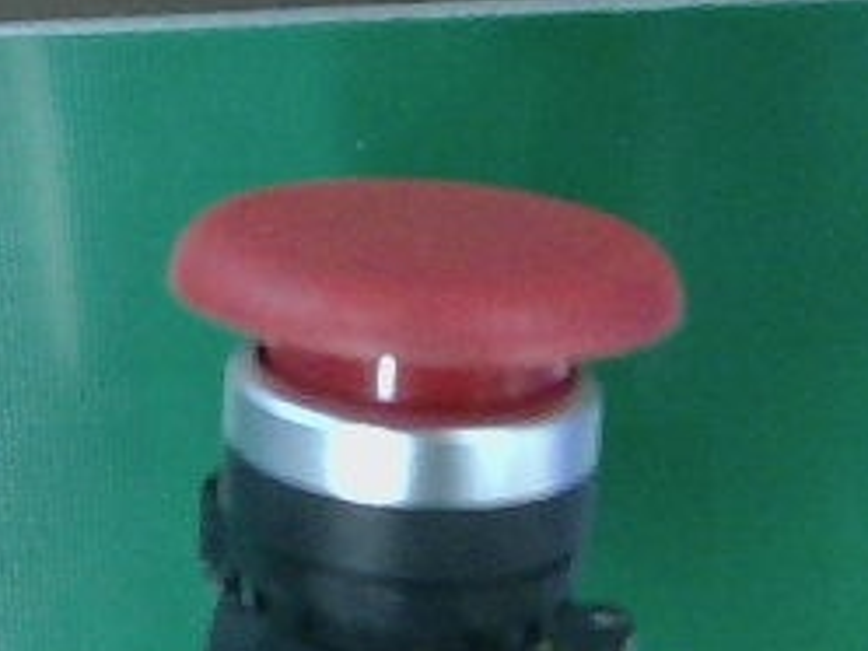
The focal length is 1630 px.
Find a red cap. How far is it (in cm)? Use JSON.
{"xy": [411, 299], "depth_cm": 12.7}
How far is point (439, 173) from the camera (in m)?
0.201
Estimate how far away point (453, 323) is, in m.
0.126
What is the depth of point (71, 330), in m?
0.207
